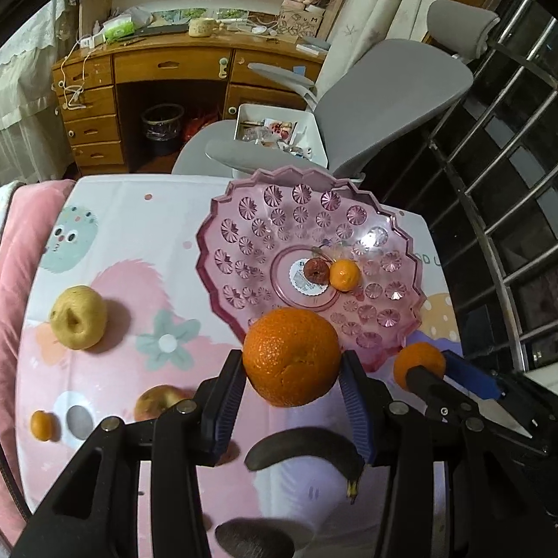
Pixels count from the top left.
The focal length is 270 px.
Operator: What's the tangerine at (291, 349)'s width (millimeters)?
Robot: 38 millimeters
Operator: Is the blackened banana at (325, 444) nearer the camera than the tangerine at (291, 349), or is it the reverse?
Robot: Closer: the tangerine
